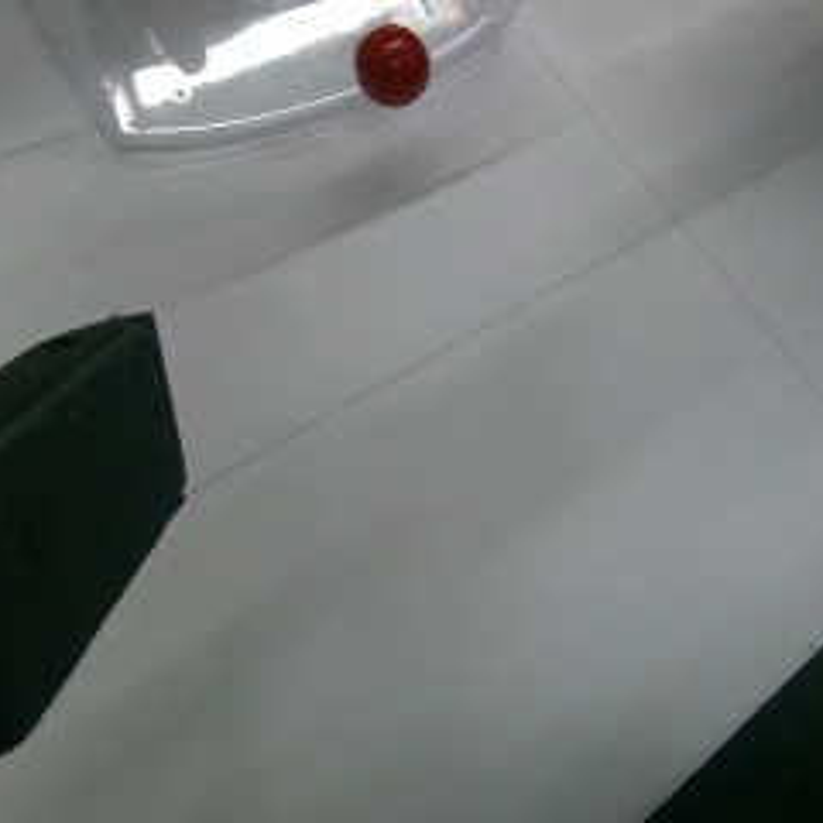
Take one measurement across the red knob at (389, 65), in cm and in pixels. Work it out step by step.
Physical span ≈ 1.6 cm
Edges: (358, 65), (430, 65)
Span in the image = 430 - 358 = 72 px
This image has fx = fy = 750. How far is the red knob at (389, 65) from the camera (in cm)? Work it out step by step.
Distance = focal length · physical span / span in the image = 750 · 1.6 / 72 = 16.7 cm
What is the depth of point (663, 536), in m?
0.173
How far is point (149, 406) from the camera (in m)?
0.074
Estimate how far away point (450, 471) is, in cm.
16.7
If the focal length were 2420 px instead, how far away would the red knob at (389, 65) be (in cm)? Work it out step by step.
Distance = focal length · physical span / span in the image = 2420 · 1.6 / 72 = 53.8 cm
